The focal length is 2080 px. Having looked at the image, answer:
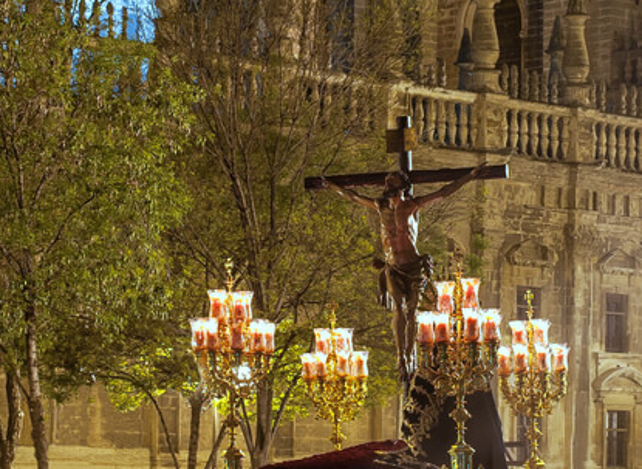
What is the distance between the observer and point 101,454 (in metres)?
31.6

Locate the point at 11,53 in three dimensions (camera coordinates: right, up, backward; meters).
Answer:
(-3.51, 2.05, -23.38)

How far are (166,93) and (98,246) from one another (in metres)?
2.17

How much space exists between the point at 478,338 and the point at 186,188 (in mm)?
8909

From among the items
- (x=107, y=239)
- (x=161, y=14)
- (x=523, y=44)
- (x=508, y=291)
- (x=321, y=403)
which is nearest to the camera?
(x=321, y=403)

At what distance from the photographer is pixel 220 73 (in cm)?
2647

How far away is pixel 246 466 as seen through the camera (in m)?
31.0

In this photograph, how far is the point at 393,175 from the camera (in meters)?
17.3

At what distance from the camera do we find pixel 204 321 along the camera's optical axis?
56.8ft

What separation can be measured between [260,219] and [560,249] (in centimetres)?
1185

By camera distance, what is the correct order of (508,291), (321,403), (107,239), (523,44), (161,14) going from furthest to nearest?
(523,44), (508,291), (161,14), (107,239), (321,403)

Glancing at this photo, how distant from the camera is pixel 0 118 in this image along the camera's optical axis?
75.8 feet

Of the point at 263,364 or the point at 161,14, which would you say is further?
the point at 161,14

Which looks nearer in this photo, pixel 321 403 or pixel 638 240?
pixel 321 403

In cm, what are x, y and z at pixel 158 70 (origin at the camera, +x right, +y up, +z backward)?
(-197, 199, -2514)

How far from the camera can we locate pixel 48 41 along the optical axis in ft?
76.6

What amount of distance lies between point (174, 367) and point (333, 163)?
3.54 meters

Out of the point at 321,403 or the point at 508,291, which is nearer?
the point at 321,403

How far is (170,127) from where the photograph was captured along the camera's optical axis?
24.5 meters

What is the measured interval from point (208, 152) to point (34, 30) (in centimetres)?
398

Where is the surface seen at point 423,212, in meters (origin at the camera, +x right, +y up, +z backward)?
(1.53, 0.33, -31.31)

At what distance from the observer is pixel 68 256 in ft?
75.0

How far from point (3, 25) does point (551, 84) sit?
55.8ft
